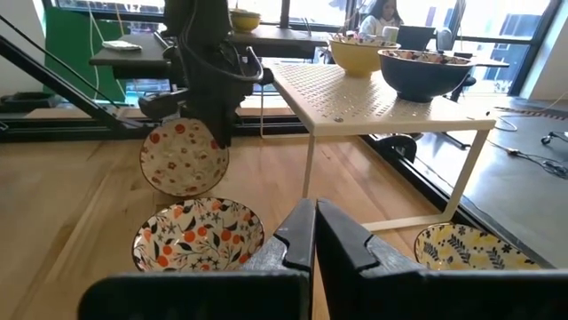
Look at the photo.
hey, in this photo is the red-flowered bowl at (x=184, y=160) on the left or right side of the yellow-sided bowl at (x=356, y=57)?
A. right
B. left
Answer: B. left
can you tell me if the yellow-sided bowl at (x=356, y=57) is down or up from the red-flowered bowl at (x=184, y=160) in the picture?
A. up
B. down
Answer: A. up
